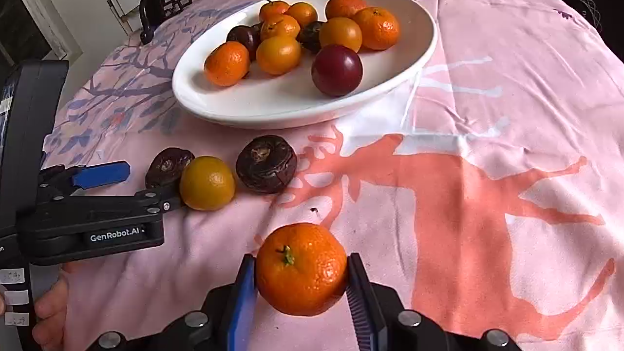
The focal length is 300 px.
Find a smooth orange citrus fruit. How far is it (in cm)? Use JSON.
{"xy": [301, 261], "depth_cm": 10.5}
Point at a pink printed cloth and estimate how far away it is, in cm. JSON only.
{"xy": [515, 190], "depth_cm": 14.7}
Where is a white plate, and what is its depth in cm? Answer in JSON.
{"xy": [263, 100], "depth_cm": 24.4}
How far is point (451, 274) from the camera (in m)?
0.134
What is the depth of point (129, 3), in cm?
113.8
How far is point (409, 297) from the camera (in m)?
0.135
